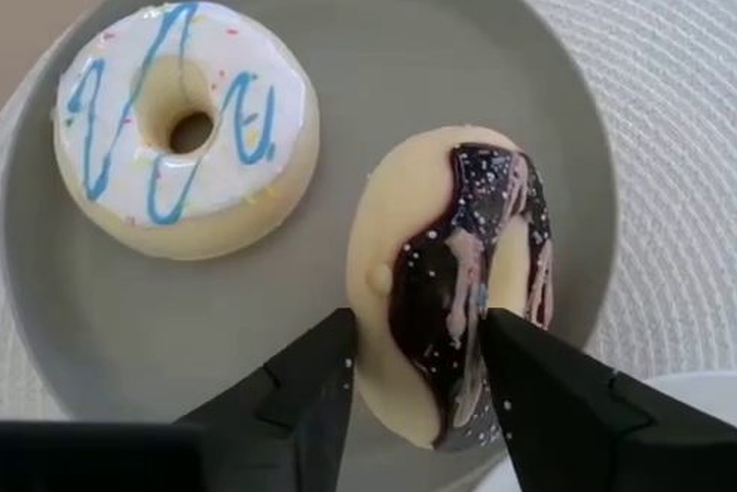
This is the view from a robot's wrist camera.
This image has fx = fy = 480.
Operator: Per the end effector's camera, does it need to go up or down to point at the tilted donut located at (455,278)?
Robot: Up
